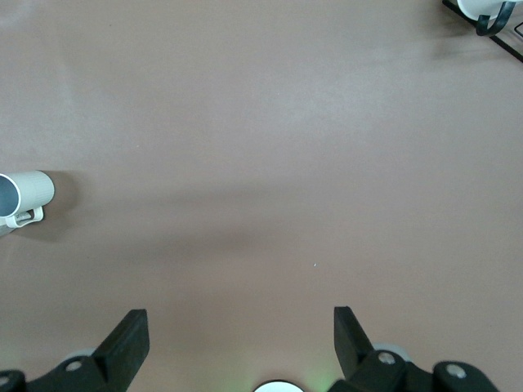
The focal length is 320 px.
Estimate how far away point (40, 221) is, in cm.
68.1
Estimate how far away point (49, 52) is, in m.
0.615
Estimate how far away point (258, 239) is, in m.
0.662
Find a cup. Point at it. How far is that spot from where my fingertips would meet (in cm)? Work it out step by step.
Where the fingertips would meet: pixel (242, 312), depth: about 16.4 cm
Cup: pixel (26, 191), depth: about 57.6 cm
Ahead = object depth - fingertip depth = 57.6 - 16.4 = 41.2 cm
Right of the fingertips: about -42.5 cm
Down from the fingertips: about -7.0 cm
Total distance = sqrt(ahead^2 + right^2 + down^2) = sqrt(41.2^2 + (-42.5)^2 + (-7.0)^2) = 59.6 cm
